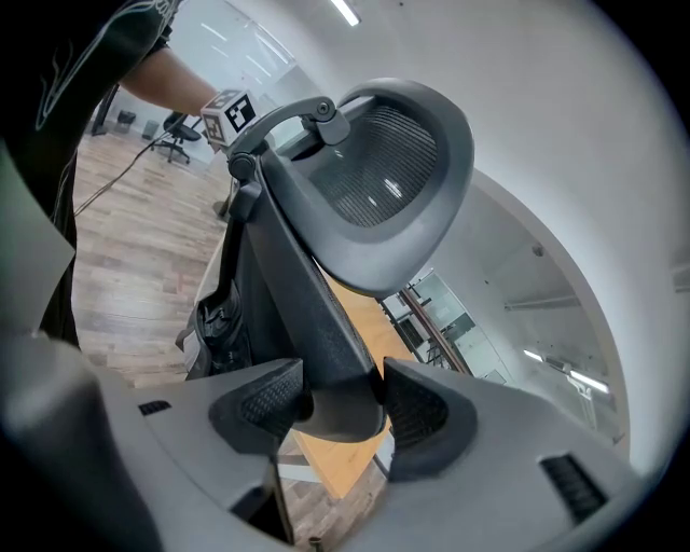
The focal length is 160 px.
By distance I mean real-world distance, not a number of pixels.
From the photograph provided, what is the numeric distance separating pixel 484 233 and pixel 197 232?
193.82 inches

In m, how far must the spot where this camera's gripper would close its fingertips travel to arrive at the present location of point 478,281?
5.784

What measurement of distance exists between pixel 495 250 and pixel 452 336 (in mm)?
3672

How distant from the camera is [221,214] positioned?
1.657m

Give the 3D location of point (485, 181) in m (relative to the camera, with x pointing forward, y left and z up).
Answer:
(1.006, -1.181, 0.807)

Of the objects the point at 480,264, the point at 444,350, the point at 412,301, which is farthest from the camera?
the point at 480,264

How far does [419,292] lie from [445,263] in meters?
1.526

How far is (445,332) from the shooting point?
5.382m

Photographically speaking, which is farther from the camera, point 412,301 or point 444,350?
point 412,301

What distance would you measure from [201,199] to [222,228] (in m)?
0.575

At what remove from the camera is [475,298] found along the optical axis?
458.0cm

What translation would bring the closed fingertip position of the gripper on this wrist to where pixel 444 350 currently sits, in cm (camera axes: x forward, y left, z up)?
(87.5, -69.8, -46.2)

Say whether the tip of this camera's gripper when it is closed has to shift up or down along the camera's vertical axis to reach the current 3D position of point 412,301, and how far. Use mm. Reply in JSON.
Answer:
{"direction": "down", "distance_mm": 143}

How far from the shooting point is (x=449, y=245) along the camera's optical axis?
4672mm

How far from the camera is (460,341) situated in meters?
5.125

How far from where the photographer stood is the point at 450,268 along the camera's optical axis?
5.293m

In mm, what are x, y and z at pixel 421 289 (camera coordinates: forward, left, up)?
(6206, -3025, -496)

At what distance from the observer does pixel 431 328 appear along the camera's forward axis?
3.580 ft

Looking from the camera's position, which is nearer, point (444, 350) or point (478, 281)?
point (444, 350)

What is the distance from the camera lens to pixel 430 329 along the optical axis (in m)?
1.094

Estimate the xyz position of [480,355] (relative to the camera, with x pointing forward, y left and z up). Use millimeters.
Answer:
(4173, -4438, -2578)

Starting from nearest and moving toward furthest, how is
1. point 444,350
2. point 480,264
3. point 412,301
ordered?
point 444,350
point 412,301
point 480,264

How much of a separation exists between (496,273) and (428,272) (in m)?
3.148

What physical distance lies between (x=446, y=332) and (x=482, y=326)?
131.7cm

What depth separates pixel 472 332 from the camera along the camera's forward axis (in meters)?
4.983
